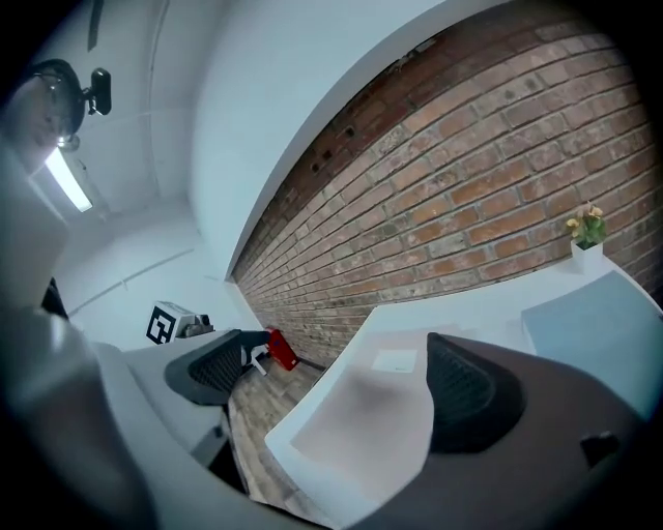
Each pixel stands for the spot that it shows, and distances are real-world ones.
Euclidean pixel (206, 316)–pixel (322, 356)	1.310 m
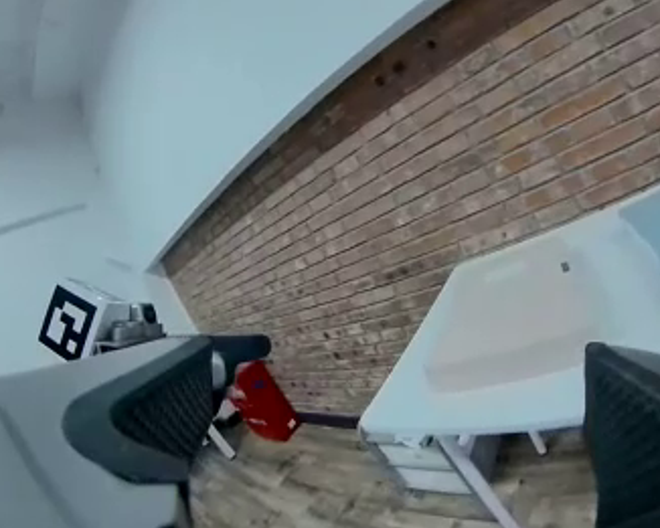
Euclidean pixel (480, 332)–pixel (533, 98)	0.611 m
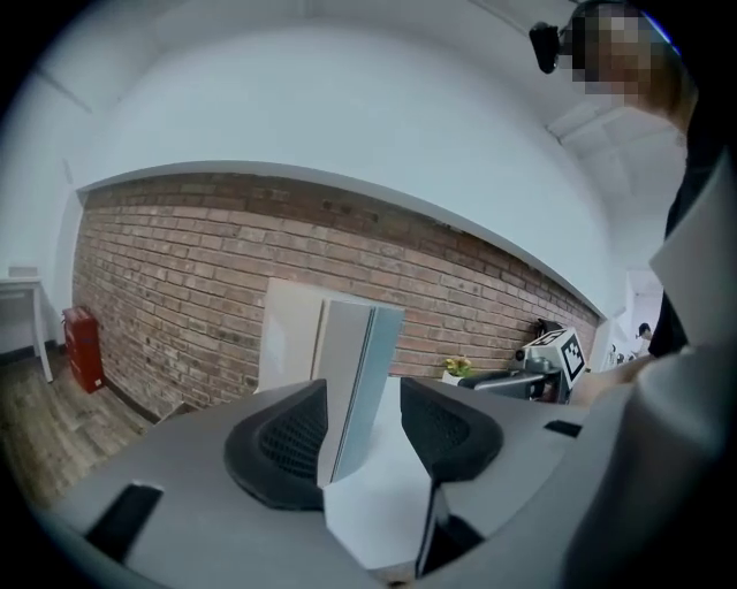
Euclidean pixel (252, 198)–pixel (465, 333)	1.101 m
